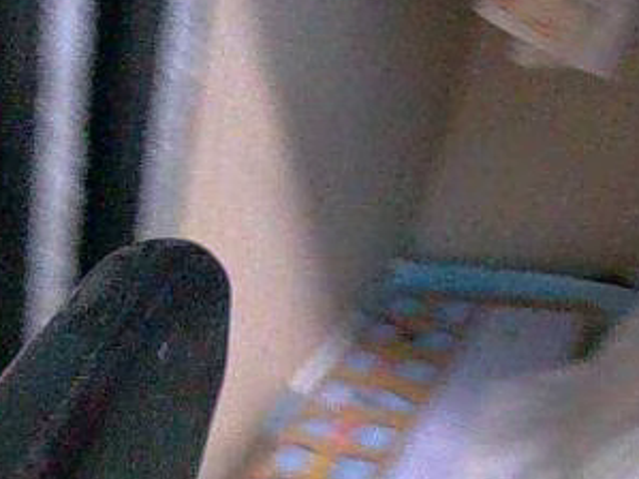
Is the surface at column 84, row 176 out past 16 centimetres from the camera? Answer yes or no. Yes
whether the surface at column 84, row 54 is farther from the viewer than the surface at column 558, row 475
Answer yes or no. No
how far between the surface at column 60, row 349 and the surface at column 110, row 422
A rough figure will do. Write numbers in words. One centimetre
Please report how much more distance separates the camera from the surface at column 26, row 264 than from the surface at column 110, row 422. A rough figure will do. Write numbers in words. Twenty-six centimetres
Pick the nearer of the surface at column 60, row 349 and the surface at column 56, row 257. The surface at column 60, row 349
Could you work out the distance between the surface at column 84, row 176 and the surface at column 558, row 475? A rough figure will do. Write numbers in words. Thirty-three centimetres
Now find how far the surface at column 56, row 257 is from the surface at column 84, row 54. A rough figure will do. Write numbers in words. Eight centimetres
